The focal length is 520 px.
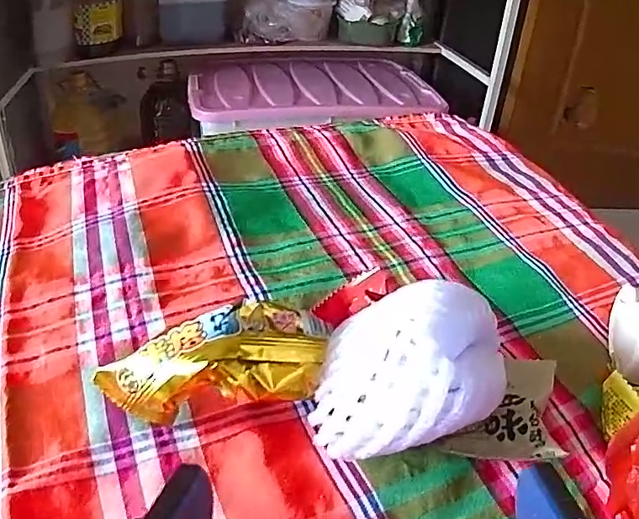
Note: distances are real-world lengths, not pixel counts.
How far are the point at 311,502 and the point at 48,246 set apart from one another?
0.687ft

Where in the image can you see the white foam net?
(412, 371)

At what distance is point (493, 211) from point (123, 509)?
27.9cm

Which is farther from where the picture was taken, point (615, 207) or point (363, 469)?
point (615, 207)

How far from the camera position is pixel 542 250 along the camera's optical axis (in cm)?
30.1

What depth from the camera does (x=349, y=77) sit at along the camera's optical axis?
3.714 ft

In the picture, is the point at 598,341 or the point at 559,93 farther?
the point at 559,93

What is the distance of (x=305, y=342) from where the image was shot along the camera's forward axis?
0.181 metres

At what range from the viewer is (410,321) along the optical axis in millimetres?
146

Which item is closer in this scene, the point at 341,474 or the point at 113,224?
the point at 341,474

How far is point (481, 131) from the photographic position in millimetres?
435

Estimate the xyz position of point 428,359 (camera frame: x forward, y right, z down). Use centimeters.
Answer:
(13.9, 3.0, 2.7)

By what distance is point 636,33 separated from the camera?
107.4cm

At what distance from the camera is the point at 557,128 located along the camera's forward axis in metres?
1.225

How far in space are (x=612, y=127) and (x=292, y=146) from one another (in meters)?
1.242

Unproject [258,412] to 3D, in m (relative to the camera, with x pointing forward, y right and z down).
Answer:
(0.194, -0.024, 0.059)

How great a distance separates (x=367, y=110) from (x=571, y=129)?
615 mm

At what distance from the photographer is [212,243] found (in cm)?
28.0
